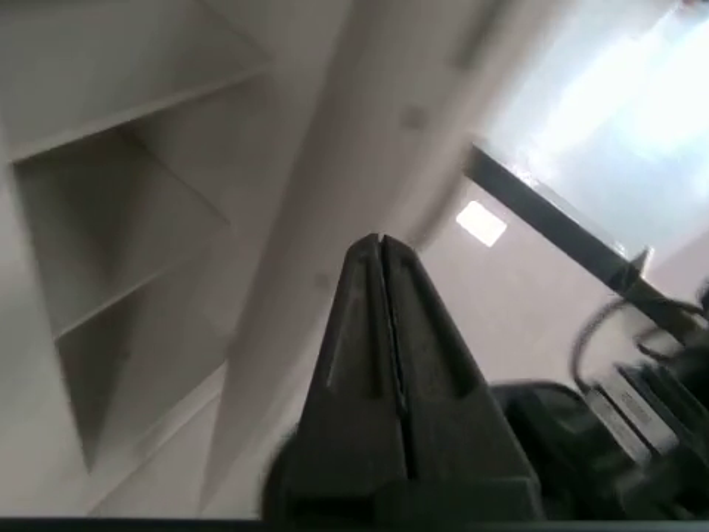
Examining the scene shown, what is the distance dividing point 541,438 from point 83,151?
1.854ft

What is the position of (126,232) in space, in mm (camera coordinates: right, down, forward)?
(-256, -37, 530)

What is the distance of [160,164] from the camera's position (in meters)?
0.603

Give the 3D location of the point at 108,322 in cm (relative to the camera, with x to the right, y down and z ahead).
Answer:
(-36.2, 8.4, 69.3)

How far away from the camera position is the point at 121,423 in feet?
2.101

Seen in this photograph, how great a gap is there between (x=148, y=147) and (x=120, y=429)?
1.236ft

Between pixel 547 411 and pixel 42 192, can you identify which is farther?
pixel 42 192

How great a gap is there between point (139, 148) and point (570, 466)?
0.569 m

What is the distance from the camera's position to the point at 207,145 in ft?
1.756

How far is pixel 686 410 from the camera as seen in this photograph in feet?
0.762

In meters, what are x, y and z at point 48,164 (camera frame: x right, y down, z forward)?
(-0.348, -0.115, 0.534)

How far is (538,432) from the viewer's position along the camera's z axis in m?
0.297

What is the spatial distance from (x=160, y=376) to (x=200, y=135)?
0.366 meters

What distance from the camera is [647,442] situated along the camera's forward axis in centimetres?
23.1

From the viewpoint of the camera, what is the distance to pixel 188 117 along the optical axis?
52.5 centimetres

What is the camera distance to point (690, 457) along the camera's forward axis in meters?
0.221

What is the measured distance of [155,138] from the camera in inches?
22.27

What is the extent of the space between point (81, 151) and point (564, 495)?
1.941 feet

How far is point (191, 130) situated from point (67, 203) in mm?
160
